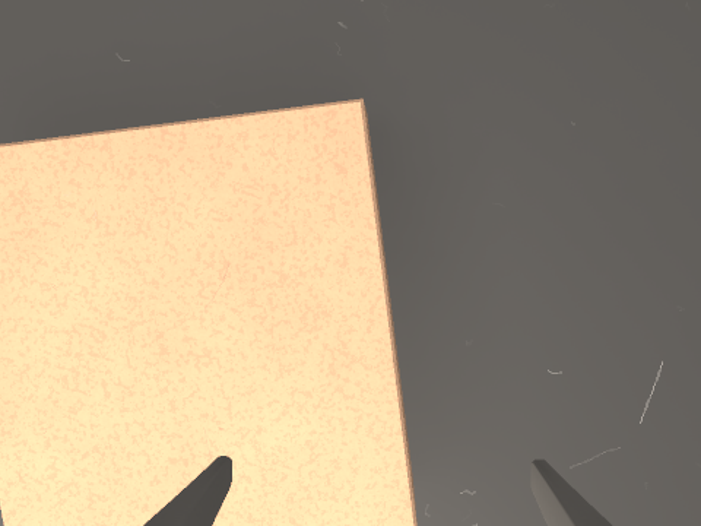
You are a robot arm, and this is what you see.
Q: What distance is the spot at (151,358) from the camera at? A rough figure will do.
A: 18cm
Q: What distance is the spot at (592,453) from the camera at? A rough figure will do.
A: 22cm
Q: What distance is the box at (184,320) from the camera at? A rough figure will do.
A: 18cm
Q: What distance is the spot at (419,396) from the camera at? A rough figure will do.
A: 22cm
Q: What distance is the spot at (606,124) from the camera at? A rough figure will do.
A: 21cm
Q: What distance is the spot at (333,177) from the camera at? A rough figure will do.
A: 18cm
